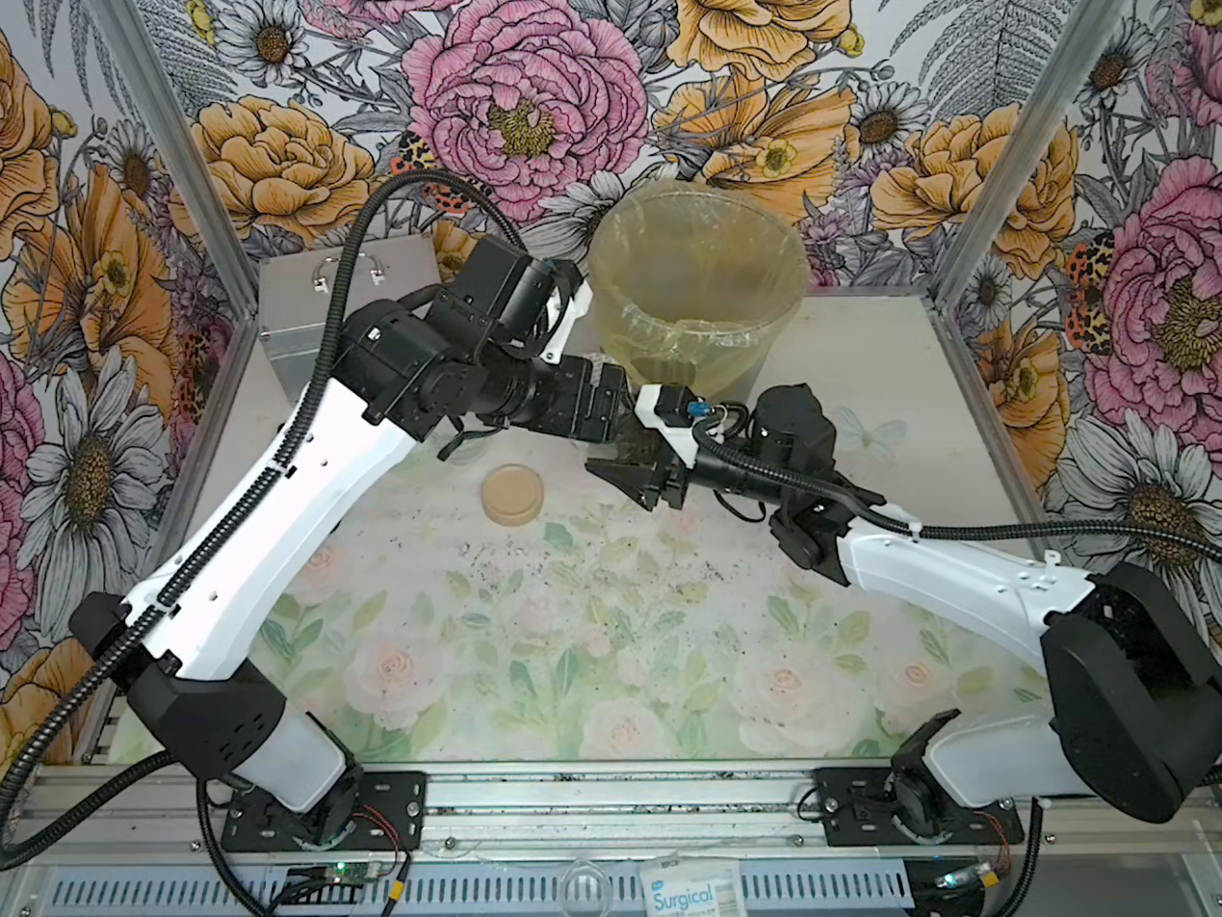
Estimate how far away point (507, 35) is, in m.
0.936
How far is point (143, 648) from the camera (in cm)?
40.1
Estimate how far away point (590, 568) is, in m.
0.925
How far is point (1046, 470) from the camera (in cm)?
102.9
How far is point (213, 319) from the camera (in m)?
1.171
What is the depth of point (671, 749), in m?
0.796
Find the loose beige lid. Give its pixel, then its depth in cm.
(511, 494), 99.6 cm
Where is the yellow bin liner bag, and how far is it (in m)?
(695, 280), 1.023 m
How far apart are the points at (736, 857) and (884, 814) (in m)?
0.160
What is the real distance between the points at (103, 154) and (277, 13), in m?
0.275
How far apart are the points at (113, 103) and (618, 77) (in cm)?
64.3
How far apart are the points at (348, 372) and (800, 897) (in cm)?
68.3
